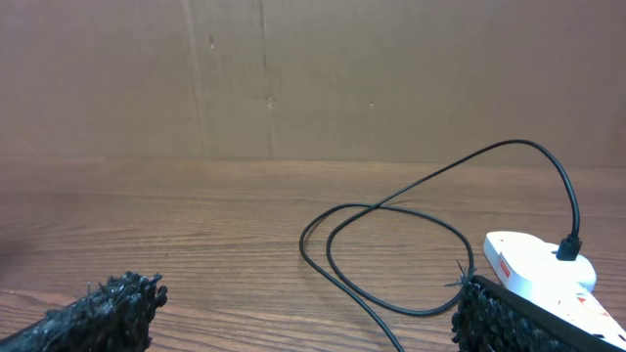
### So how far away from us is the strip at (533, 263) in this picture?
281 millimetres.

### What's the z-distance of the surface at (515, 254) from the camera?
297 millimetres.

### How far does the camera sit from the surface at (480, 207)?
465 millimetres.

